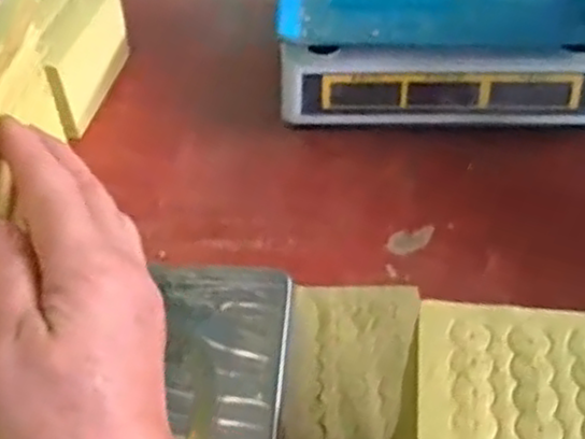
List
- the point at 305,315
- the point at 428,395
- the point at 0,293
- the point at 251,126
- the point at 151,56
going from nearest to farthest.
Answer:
1. the point at 0,293
2. the point at 428,395
3. the point at 305,315
4. the point at 251,126
5. the point at 151,56

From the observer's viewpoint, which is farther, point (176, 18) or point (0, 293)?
point (176, 18)

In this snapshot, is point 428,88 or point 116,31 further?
point 116,31

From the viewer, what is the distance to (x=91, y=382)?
24.7 cm

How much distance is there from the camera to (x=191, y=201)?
2.350 feet

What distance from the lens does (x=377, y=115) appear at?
74.5 cm

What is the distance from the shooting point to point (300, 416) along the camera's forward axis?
54.0 centimetres

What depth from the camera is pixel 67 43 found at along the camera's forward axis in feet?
2.44

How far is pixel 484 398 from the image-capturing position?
15.70 inches

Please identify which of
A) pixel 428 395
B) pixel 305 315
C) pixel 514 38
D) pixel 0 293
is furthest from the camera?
pixel 514 38

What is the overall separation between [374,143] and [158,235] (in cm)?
23.0

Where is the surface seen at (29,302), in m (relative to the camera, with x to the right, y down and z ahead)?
(-0.090, 0.028, 0.259)

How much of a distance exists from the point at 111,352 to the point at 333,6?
0.57 m

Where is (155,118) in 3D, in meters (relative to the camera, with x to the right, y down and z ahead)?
(-0.147, -0.107, 0.814)

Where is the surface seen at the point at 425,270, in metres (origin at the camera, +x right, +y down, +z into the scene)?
(0.110, 0.042, 0.645)

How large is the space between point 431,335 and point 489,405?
0.05 m

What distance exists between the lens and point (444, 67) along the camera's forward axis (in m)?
0.72

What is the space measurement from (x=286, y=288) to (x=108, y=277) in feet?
0.82

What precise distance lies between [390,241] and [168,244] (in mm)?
195

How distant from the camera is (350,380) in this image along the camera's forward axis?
0.57 metres

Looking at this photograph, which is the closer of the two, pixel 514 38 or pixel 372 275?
pixel 372 275

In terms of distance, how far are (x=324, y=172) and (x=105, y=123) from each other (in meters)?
0.24

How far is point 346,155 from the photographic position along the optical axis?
74.7 cm
